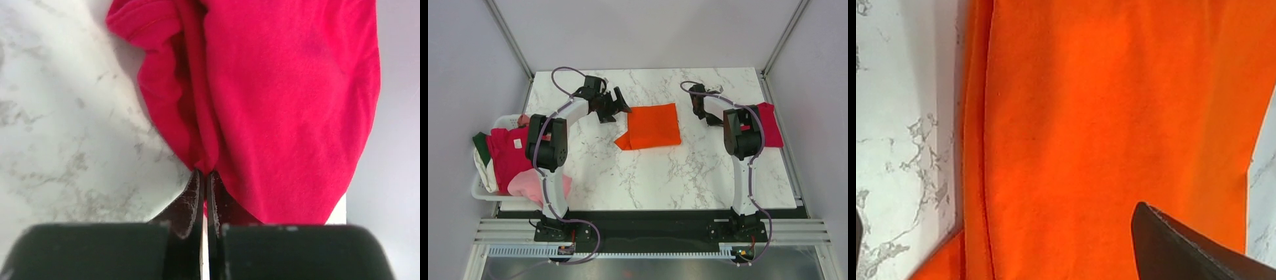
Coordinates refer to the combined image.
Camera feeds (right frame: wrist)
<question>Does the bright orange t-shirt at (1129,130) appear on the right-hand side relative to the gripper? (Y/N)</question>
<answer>Y</answer>
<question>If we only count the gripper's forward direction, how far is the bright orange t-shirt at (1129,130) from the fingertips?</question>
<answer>6.0 centimetres</answer>
